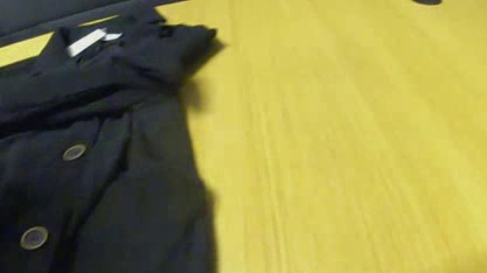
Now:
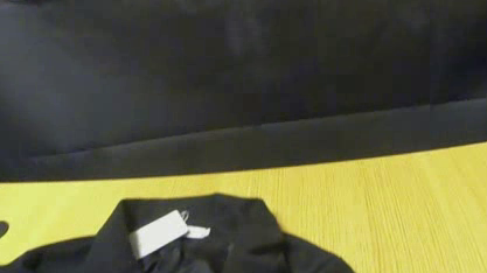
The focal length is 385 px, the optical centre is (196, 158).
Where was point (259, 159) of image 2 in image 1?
hidden
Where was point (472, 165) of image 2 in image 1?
out of view
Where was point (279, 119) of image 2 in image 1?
out of view
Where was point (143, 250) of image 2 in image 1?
[74, 52]
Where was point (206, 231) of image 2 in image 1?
[118, 35]
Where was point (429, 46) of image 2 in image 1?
out of view
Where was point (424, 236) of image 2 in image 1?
[262, 13]
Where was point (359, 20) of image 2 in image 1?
out of view
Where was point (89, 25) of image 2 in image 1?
out of view
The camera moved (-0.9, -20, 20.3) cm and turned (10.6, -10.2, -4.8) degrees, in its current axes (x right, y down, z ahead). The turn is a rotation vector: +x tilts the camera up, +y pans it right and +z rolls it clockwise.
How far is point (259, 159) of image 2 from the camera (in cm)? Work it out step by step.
In image 1: hidden, so can't triangulate
Depth by eye ~ 67.0 cm
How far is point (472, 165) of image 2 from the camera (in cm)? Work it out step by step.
In image 1: out of view, so can't triangulate
Depth by eye ~ 35.3 cm
